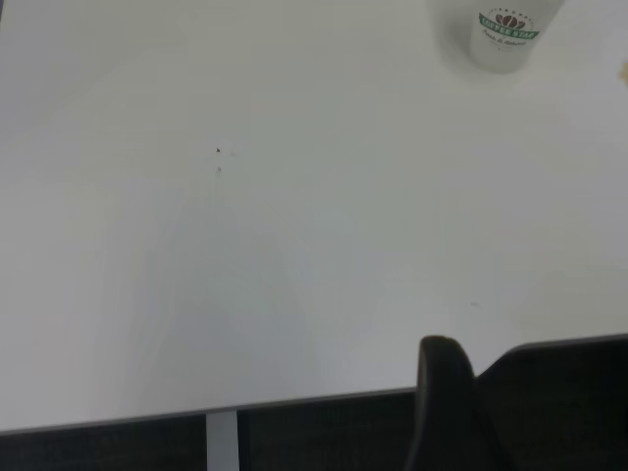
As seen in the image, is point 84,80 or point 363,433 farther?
point 363,433

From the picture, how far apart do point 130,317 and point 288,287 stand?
5.22 inches

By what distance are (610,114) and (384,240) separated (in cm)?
26.4

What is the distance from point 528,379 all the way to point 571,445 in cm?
16.2

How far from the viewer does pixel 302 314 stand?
0.502 m

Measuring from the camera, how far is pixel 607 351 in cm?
140.2

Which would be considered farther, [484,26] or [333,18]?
[333,18]

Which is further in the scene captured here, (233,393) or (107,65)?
(107,65)

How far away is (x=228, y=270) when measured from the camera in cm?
51.8

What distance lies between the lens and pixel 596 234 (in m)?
0.536

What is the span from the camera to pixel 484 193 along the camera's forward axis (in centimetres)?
55.3

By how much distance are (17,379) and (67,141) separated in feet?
0.732

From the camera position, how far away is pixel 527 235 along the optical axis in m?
0.535

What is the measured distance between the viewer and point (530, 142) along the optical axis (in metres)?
0.576

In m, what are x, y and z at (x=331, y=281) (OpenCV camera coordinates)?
(0.009, 0.033, 0.515)

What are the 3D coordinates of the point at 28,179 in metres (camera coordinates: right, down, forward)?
(-0.266, -0.058, 0.553)

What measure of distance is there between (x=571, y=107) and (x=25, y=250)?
20.63 inches

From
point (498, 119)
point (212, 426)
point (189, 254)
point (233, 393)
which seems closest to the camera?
point (233, 393)

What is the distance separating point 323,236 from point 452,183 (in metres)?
0.132

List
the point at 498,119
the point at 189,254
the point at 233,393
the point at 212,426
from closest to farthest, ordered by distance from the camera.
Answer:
the point at 233,393 < the point at 189,254 < the point at 498,119 < the point at 212,426

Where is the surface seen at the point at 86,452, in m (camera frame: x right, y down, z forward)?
(-0.499, 0.450, 1.296)

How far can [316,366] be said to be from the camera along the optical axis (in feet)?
1.589

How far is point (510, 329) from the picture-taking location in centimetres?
49.9
